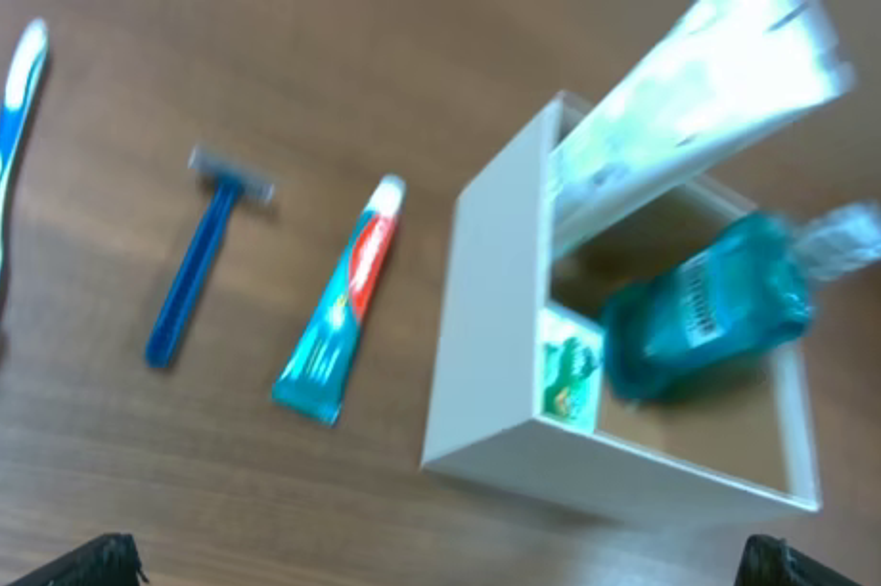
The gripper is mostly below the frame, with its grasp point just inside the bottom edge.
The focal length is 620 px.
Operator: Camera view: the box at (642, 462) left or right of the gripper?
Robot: right
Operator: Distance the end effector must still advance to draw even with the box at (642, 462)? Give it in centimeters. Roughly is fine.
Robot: 16 cm
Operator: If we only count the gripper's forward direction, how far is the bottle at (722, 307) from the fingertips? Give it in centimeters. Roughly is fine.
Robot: 25 cm
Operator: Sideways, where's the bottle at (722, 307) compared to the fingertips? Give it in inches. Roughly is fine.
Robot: 6 in right
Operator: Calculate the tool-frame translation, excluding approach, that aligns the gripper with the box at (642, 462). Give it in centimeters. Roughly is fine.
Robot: 9 cm right / 10 cm down
